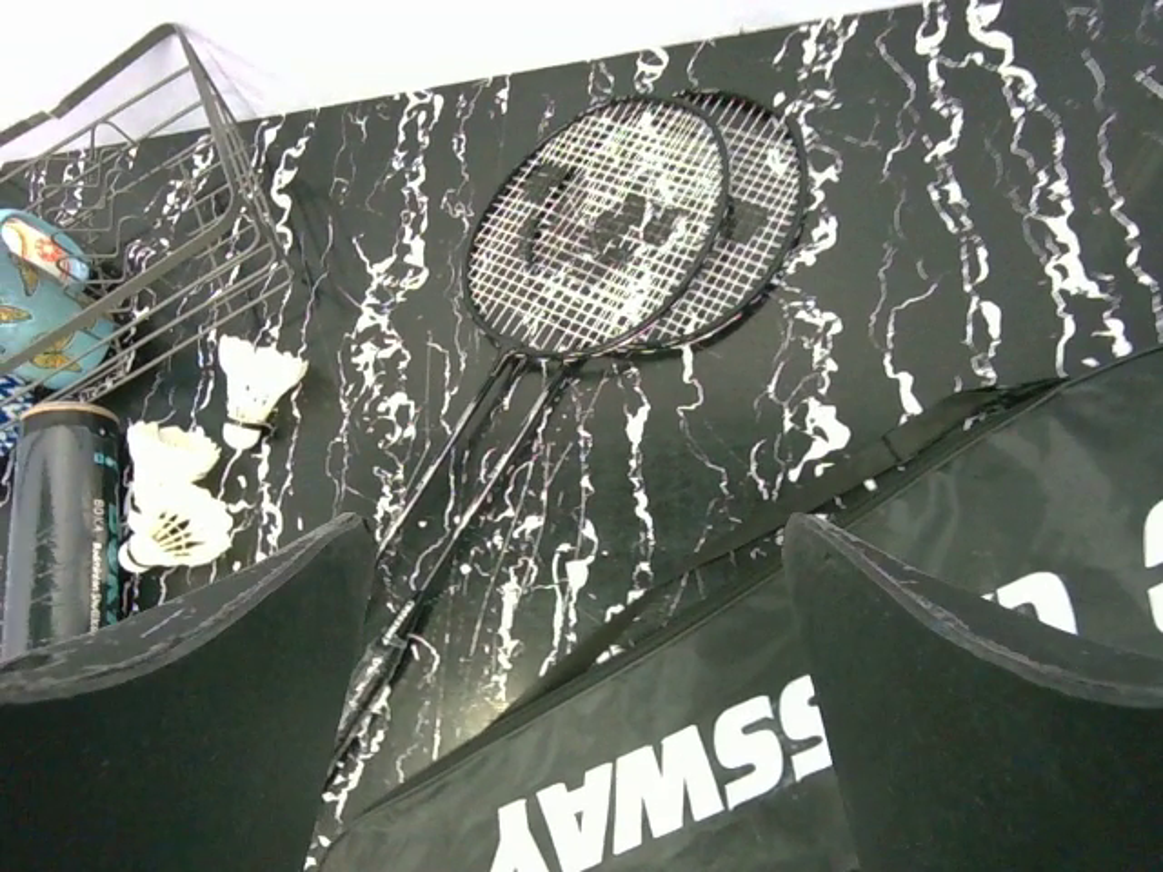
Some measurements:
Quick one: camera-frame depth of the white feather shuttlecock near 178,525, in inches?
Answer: I'd estimate 20.8 in.
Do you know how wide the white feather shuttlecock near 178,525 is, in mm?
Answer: My estimate is 80 mm.
